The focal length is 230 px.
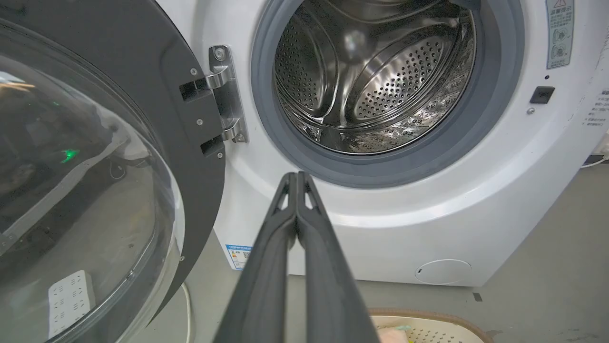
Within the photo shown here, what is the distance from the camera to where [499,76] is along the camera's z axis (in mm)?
288

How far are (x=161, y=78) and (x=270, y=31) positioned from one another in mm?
148

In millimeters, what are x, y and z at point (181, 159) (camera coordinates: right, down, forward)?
(-161, -30, 304)

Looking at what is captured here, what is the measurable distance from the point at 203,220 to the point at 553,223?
38.96 inches

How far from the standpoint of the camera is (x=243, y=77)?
0.34 meters

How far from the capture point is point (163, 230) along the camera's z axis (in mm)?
278

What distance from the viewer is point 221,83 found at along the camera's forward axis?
31.6 centimetres

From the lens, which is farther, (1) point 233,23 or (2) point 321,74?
(2) point 321,74

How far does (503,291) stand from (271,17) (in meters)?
0.76

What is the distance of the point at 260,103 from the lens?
0.36m

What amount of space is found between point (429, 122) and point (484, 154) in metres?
0.10

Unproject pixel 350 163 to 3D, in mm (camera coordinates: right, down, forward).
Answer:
(89, -36, 444)

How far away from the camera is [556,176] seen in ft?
1.11

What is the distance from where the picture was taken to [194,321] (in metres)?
0.56

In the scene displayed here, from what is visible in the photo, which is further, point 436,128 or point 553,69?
point 436,128

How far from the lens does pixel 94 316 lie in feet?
0.94

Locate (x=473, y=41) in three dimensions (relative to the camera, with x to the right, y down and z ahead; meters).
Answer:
(0.237, -0.197, 0.315)

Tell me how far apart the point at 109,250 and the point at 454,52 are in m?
0.56

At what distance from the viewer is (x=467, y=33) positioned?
1.035 feet

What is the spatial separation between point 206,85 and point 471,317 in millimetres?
707
